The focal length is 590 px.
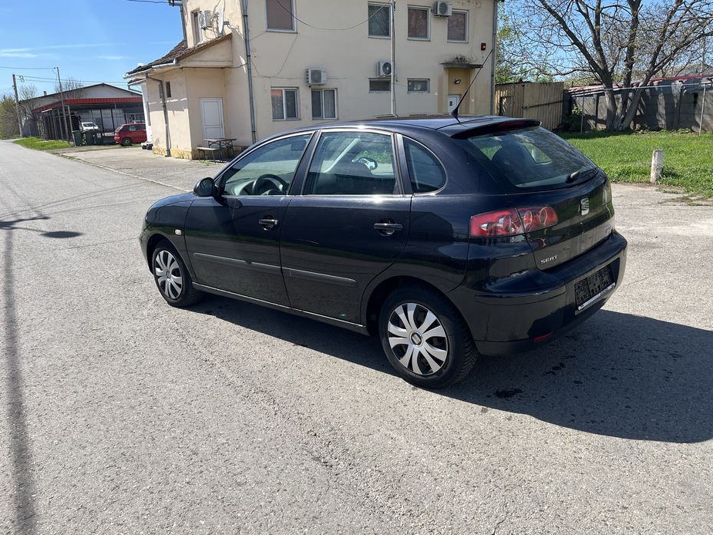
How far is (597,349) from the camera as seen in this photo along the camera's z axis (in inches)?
166

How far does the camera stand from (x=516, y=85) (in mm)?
26990

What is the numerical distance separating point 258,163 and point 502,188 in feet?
7.08

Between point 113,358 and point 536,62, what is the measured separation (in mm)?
25935

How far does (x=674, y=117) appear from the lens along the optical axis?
2425 cm

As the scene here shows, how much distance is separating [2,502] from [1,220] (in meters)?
9.57

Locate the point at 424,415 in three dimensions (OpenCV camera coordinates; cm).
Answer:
(40, 86, 348)

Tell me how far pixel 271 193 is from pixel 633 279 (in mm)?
3636

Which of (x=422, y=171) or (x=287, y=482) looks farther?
(x=422, y=171)

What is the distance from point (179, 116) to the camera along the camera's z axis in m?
23.4

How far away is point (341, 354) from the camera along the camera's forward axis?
14.5 feet

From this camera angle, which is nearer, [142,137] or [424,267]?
[424,267]

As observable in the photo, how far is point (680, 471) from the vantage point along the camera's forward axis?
2822 mm

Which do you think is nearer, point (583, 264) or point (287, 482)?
point (287, 482)

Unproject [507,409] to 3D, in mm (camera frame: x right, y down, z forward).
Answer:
(891, 838, 3503)

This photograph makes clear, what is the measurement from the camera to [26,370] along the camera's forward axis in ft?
14.1

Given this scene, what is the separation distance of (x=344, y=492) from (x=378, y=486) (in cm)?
16

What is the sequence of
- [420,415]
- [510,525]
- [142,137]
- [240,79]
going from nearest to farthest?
[510,525] < [420,415] < [240,79] < [142,137]

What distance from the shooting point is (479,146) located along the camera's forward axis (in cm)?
367

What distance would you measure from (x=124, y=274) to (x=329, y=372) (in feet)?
12.2

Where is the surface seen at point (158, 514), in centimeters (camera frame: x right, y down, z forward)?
(-90, 112, 271)

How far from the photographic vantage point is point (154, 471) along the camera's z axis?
9.95 ft

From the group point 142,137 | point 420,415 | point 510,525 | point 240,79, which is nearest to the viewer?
point 510,525
